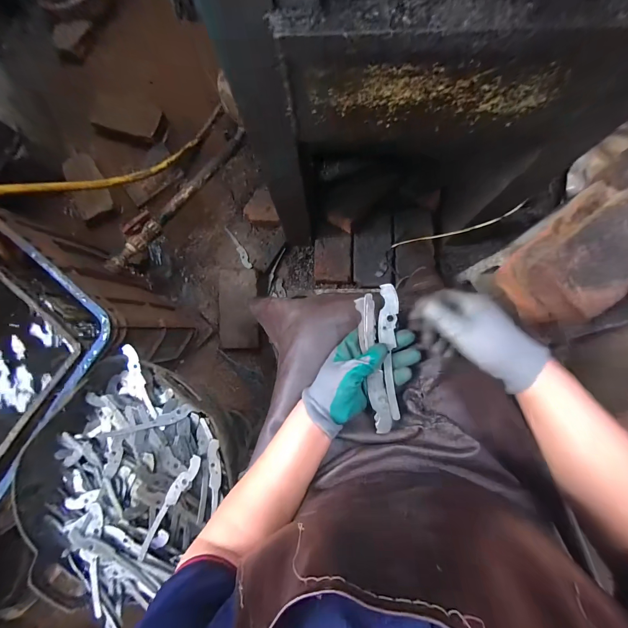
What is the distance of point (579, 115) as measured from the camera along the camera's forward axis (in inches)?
16.29

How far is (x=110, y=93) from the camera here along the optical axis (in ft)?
5.152

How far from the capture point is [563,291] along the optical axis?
0.417 meters

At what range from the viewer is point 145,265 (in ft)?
3.171

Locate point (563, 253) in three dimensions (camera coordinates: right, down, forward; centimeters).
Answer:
(35.5, -8.5, 41.6)

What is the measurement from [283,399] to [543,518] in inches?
13.04

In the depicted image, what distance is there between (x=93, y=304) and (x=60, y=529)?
42.4 cm

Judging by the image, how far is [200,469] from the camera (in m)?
0.526

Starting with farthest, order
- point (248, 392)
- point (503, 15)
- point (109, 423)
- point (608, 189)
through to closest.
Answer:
point (248, 392)
point (109, 423)
point (608, 189)
point (503, 15)

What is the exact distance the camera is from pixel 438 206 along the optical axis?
2.911 ft

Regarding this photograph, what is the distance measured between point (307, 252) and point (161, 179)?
60.4 centimetres

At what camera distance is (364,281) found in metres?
0.870

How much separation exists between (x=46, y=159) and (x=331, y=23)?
126.0 cm

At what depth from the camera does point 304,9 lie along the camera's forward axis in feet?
0.972

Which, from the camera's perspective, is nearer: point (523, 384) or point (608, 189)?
point (523, 384)

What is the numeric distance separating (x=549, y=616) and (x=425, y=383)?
0.773 ft

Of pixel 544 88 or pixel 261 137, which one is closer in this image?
pixel 544 88

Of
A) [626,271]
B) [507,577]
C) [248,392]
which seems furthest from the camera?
[248,392]

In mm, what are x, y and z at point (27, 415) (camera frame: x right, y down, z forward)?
(-618, 218, 631)

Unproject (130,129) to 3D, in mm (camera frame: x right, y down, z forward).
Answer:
(-1096, -1101, 1745)

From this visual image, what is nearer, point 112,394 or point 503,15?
point 503,15

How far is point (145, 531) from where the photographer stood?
0.501 m

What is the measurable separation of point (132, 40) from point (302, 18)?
6.131 ft
